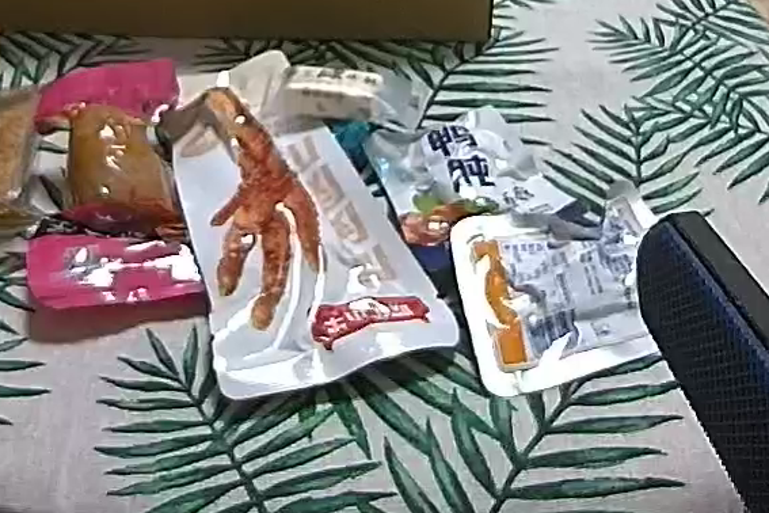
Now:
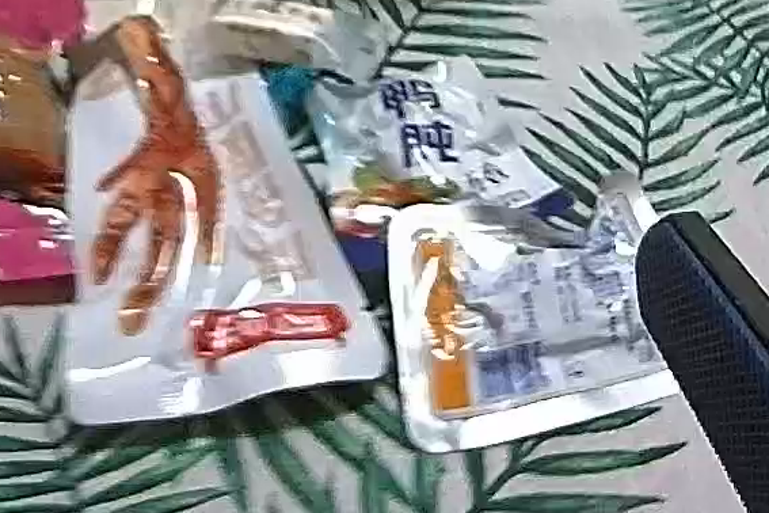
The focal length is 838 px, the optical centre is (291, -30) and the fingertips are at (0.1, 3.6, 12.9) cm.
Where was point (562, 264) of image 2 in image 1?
[585, 251]
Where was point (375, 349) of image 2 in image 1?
[450, 324]
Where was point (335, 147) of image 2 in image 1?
[394, 181]
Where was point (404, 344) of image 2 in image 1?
[472, 319]
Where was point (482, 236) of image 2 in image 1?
[521, 237]
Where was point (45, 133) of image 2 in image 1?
[161, 184]
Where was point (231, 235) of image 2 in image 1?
[329, 250]
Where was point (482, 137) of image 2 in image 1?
[510, 167]
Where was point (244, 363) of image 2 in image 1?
[353, 342]
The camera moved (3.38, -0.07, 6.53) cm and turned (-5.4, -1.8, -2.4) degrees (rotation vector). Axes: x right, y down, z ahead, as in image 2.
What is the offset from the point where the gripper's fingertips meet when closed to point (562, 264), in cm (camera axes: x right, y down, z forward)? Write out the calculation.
Match in image 1: (585, 251)
Lens distortion: too large to triangulate
Depth ≈ 19.3 cm
Right of the camera ≈ 6.8 cm
Down from the camera ≈ 7.4 cm
From the fingertips = (right, down, depth) - fingertips = (6.8, 7.4, 19.3) - (0.1, 3.6, 12.9) = (6.7, 3.8, 6.4) cm
Would the fingertips close on that exact spot? no
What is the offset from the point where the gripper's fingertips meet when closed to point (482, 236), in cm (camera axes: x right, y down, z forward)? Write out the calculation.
Match in image 1: (521, 237)
Lens distortion: too large to triangulate
Depth ≈ 20.8 cm
Right of the camera ≈ 5.0 cm
Down from the camera ≈ 7.0 cm
From the fingertips = (right, down, depth) - fingertips = (5.0, 7.0, 20.8) - (0.1, 3.6, 12.9) = (4.9, 3.4, 7.9) cm
Would the fingertips close on that exact spot? no
